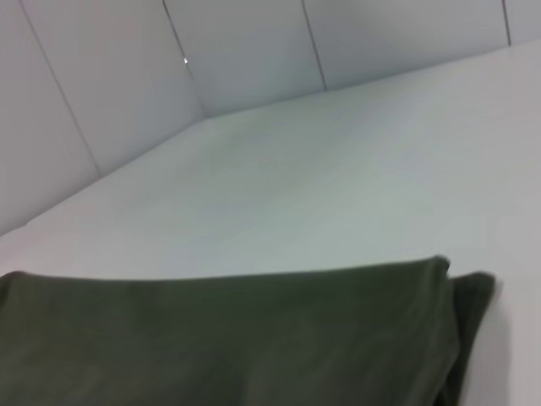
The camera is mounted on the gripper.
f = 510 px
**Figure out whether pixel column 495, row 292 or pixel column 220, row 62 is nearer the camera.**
pixel column 495, row 292

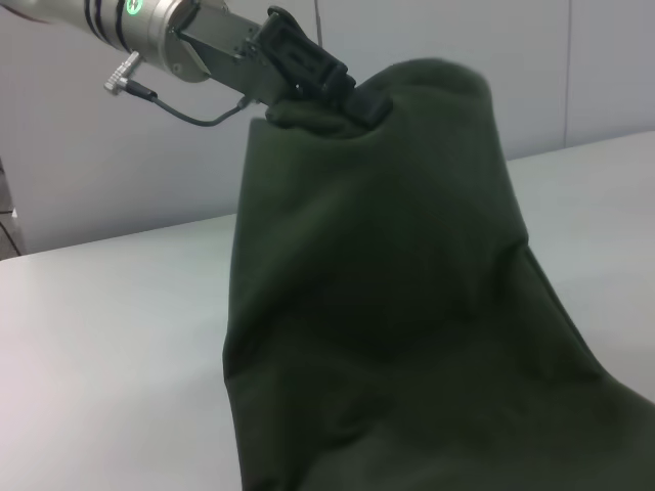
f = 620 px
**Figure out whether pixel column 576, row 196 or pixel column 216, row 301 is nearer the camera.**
pixel column 216, row 301

